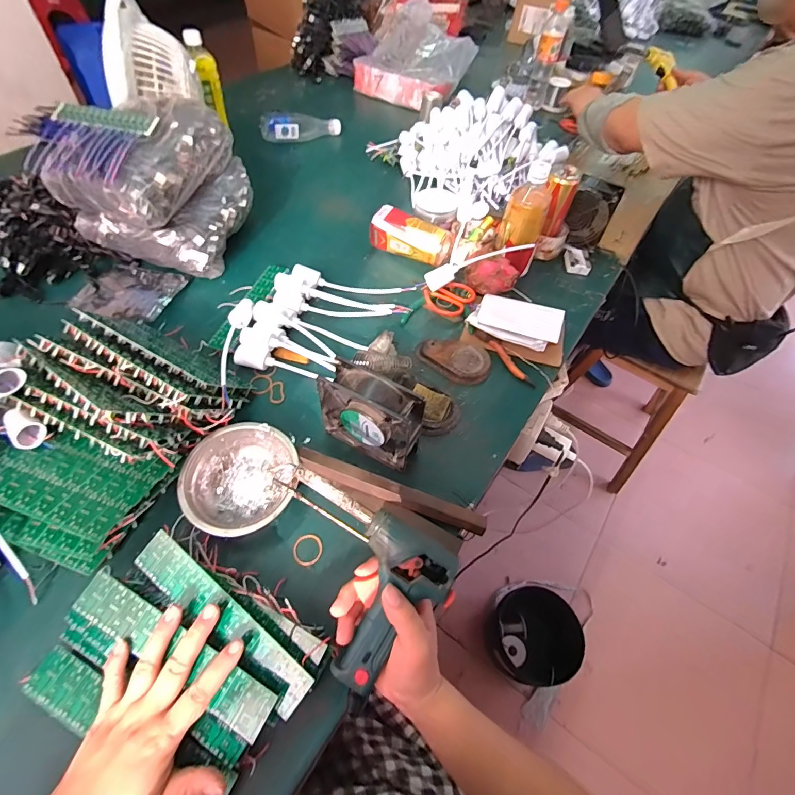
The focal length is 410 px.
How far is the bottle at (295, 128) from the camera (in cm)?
101.4
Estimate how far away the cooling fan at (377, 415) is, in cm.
49.0
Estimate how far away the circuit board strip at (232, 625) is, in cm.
37.5
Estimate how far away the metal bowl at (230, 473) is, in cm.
47.2
